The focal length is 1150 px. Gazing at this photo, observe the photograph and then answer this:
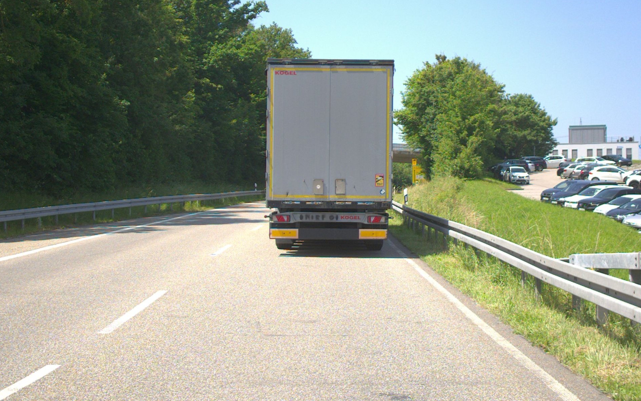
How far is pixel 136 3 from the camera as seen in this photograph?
62.4m

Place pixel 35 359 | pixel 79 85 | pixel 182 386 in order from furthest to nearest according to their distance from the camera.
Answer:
pixel 79 85, pixel 35 359, pixel 182 386

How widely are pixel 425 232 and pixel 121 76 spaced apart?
107 feet

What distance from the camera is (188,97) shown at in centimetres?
7706

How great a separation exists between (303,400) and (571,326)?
4.79 m

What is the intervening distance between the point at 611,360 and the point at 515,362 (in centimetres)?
86

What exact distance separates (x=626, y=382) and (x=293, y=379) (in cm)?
255

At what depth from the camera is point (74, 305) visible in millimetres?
14082

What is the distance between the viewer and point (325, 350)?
10618mm

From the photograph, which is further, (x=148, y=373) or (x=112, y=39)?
(x=112, y=39)

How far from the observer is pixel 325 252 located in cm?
2483

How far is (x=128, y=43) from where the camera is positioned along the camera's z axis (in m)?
63.2

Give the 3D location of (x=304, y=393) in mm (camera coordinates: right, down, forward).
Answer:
(-119, 1392, 8397)

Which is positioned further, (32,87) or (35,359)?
(32,87)

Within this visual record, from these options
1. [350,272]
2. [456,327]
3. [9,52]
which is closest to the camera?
[456,327]

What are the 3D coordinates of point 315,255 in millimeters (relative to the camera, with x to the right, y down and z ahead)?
(-97, 1129, 23643)

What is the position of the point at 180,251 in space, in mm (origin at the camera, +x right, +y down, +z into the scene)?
(-2978, 1087, 24577)

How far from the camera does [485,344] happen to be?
11089 mm

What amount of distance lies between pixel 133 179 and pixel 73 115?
48.7ft

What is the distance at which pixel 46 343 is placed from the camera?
10.8 m

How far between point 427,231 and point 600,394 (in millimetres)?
24555

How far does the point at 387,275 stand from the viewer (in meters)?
19.1

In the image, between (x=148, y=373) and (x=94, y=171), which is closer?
(x=148, y=373)
